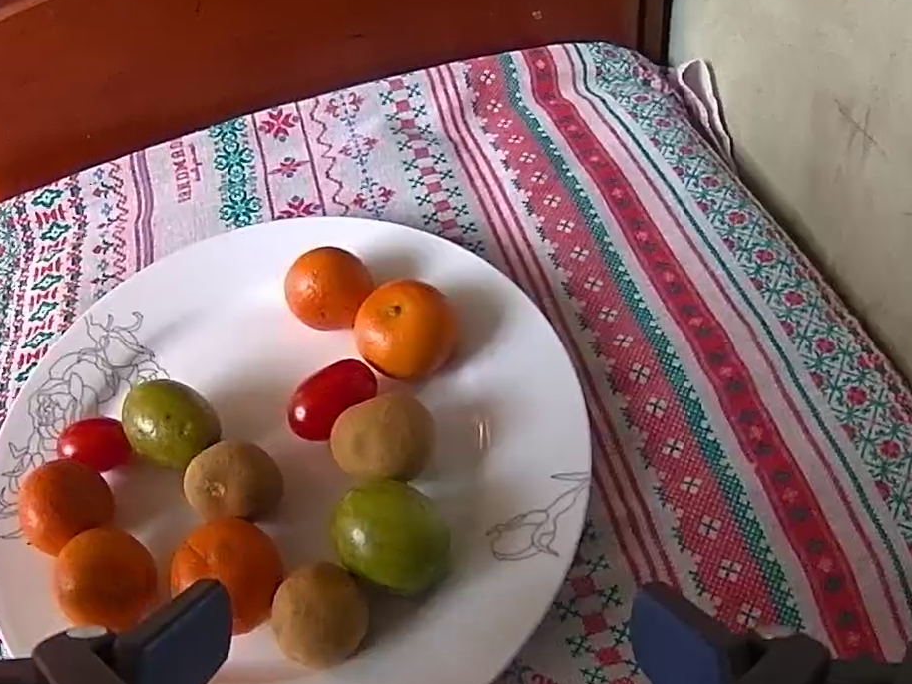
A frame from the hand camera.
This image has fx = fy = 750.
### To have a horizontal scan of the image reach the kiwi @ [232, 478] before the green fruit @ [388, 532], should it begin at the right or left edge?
left

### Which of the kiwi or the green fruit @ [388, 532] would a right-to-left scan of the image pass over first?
the green fruit

